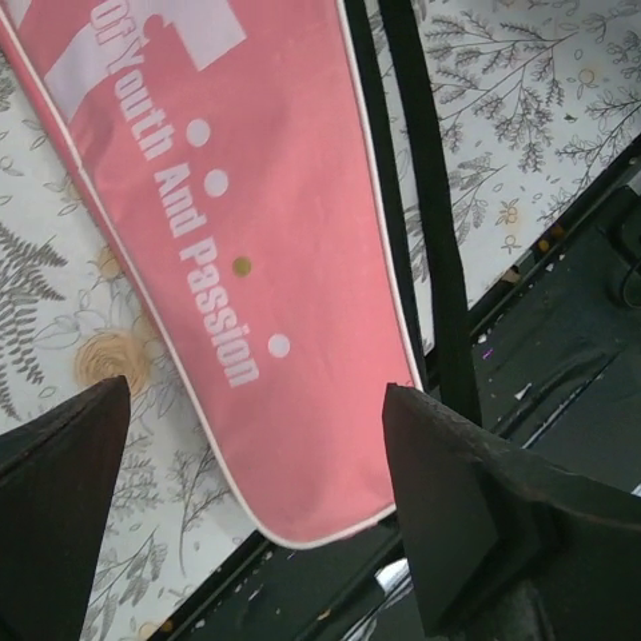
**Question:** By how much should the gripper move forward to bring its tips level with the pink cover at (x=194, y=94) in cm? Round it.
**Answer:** The pink cover: 18 centimeters.

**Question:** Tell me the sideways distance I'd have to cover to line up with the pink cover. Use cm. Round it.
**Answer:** Maybe 3 centimeters to the left.

